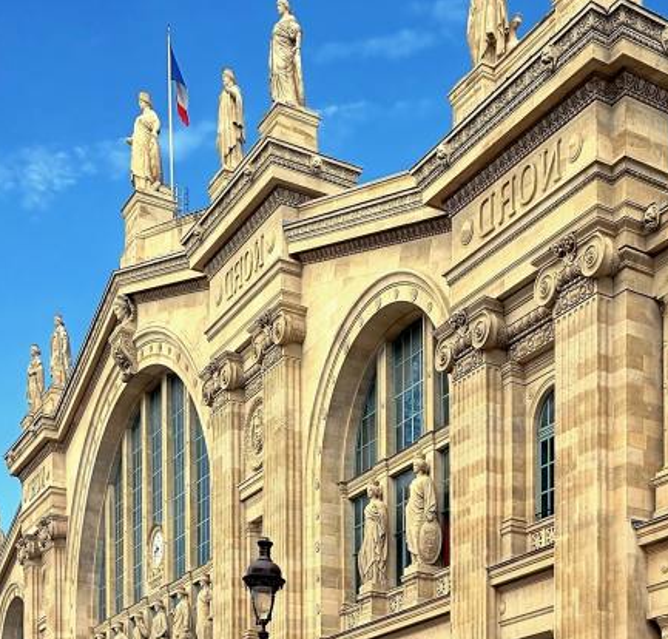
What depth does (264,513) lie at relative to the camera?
128 ft

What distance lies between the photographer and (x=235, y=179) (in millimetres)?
41615

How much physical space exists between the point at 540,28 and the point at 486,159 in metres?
2.69

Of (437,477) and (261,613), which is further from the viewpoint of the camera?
(437,477)

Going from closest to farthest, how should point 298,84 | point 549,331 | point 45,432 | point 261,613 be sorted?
point 261,613
point 549,331
point 298,84
point 45,432

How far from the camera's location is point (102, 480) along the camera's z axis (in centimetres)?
5723

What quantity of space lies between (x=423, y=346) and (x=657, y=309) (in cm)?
918

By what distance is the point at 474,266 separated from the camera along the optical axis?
3068 cm

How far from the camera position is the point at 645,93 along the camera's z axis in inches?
1070

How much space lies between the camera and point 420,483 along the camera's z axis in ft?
109

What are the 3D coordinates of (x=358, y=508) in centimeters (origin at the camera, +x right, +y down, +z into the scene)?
(58, 446, 3736)

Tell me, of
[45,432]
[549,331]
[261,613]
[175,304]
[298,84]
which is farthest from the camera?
[45,432]

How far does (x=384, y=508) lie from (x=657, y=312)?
420 inches

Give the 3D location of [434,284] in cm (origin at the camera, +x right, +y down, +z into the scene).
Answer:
(212, -73, 3364)

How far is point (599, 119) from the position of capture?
27062 mm

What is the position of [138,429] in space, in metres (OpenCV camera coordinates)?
(-6.74, 3.80, 54.43)

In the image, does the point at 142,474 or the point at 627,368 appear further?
the point at 142,474

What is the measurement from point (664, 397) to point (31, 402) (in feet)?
138

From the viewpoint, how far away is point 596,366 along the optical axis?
26.3 m

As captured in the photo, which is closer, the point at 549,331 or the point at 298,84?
the point at 549,331

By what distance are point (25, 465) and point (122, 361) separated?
1408cm

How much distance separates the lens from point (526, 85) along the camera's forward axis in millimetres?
28496

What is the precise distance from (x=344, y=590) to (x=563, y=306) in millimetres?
12351
